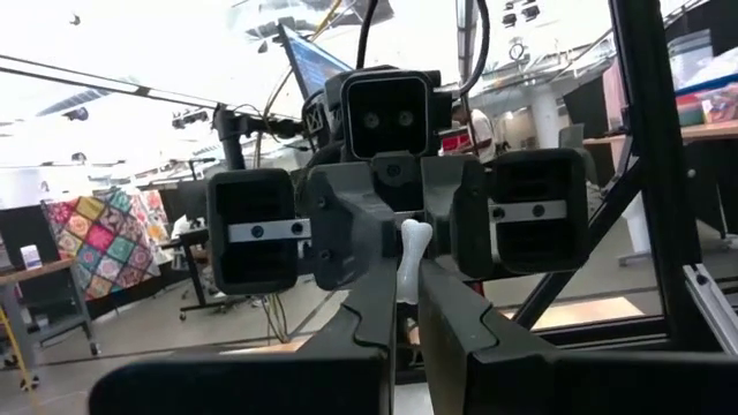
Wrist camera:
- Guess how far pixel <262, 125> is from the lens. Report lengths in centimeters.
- Roughly 101.9 centimeters.
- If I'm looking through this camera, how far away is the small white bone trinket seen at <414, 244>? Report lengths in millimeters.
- Roughly 106 millimeters.
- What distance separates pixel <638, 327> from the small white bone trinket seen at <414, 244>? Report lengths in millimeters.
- 509 millimeters or so.
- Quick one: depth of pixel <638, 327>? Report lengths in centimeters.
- Around 47.0 centimeters.
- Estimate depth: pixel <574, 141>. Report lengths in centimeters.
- I'd estimate 397.3 centimeters.
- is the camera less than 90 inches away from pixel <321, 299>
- nope
